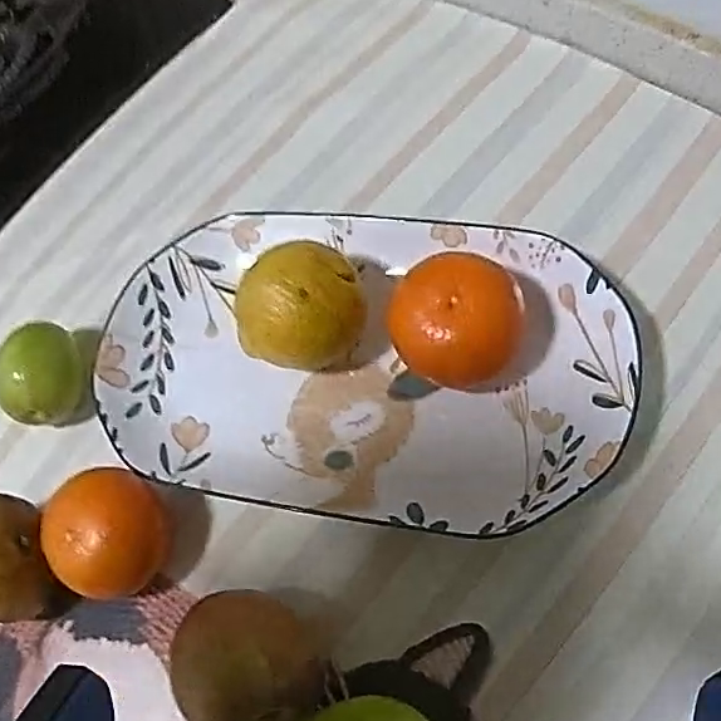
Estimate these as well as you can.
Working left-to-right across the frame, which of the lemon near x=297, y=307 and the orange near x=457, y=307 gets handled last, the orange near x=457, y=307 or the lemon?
the orange
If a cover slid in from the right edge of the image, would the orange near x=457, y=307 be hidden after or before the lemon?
before
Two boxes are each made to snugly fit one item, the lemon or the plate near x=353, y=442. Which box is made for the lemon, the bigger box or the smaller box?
the smaller box
